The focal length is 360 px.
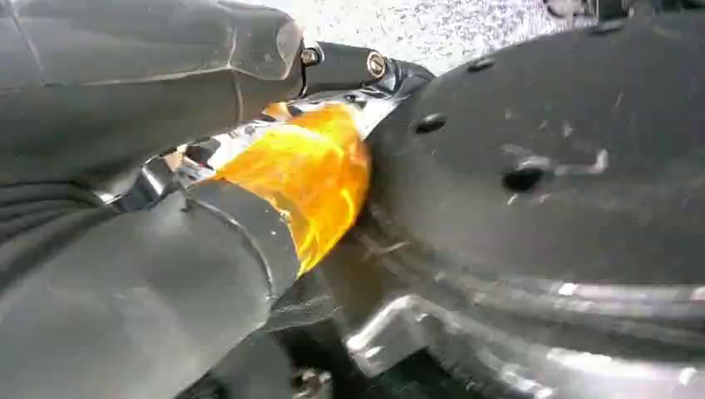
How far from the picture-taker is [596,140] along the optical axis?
6.9 cm

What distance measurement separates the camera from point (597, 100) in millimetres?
77

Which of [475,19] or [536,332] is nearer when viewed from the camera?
[536,332]

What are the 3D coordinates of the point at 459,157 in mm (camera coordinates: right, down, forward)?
(23, -10, 82)

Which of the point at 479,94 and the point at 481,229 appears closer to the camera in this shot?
the point at 481,229

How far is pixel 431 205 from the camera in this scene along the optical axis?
0.077 meters

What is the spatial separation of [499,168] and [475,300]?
0.028 m

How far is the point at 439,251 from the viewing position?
0.070 meters

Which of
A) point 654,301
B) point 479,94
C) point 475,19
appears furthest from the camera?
point 475,19

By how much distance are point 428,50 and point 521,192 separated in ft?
2.433

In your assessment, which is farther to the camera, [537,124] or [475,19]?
[475,19]

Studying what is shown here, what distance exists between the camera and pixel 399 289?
0.072 meters

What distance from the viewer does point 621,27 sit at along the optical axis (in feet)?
0.326

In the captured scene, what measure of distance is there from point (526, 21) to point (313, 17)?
0.481 meters

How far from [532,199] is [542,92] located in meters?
0.038

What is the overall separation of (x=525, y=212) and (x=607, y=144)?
2.1 cm

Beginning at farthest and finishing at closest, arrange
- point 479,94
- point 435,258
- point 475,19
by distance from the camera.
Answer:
1. point 475,19
2. point 479,94
3. point 435,258

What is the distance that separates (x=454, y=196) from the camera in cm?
7.5

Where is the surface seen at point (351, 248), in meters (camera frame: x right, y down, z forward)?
(-0.002, 0.011, 0.087)

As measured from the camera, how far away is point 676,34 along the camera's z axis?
0.086m

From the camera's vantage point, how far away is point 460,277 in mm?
66

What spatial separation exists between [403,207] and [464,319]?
2.9cm

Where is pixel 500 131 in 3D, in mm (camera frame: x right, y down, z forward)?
(33, -16, 83)
